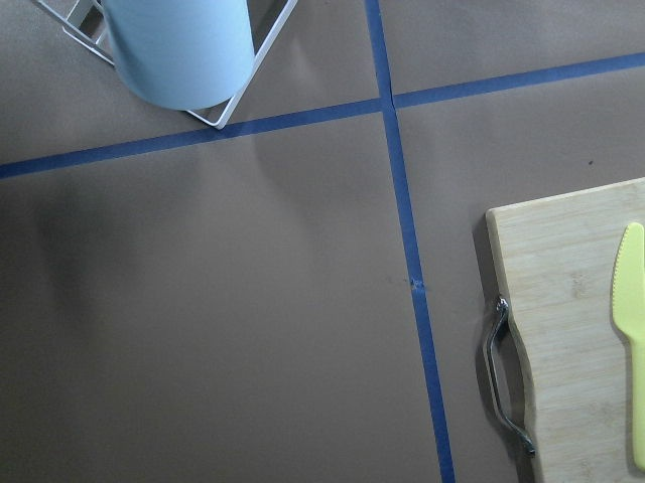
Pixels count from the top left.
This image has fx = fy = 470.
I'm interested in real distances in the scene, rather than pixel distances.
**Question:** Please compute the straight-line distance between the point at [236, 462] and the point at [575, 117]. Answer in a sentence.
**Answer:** The point at [236, 462] and the point at [575, 117] sit about 35.3 cm from each other.

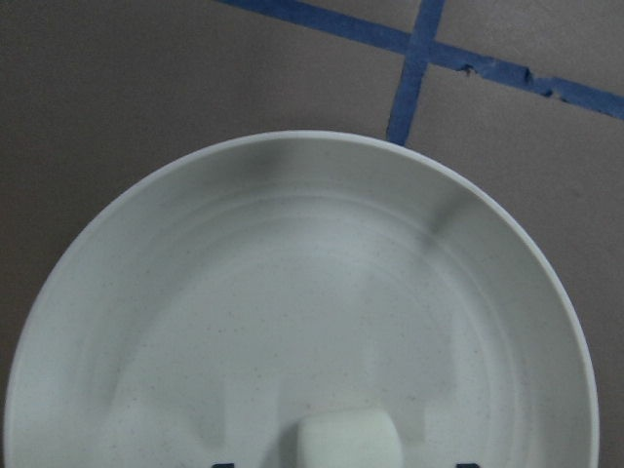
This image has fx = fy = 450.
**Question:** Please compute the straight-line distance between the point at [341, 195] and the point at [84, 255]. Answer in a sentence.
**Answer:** The point at [341, 195] and the point at [84, 255] sit about 9.6 cm from each other.

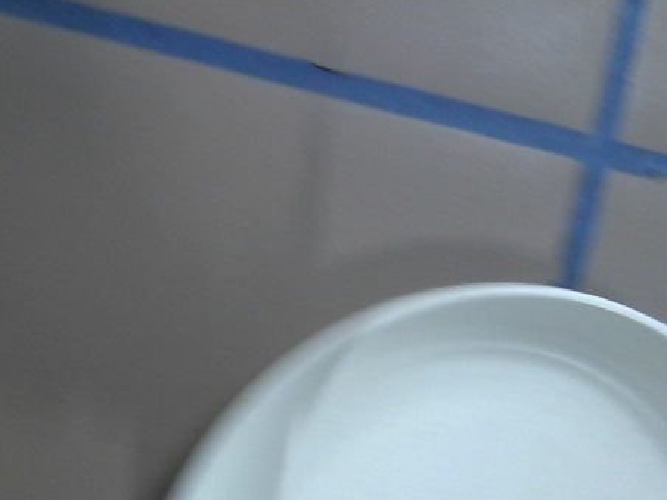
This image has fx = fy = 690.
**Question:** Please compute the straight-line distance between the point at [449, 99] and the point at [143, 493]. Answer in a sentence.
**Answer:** The point at [449, 99] and the point at [143, 493] sit about 16.6 cm from each other.

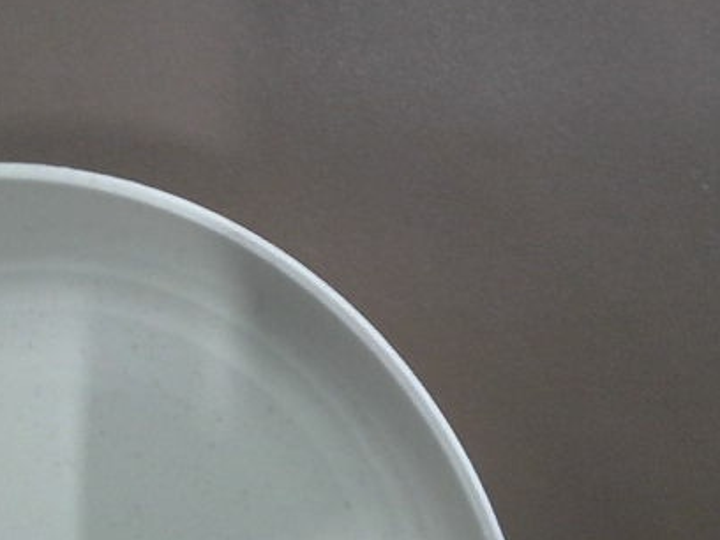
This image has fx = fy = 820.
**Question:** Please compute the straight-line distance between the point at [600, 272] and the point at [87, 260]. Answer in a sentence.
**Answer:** The point at [600, 272] and the point at [87, 260] sit about 10.7 cm from each other.

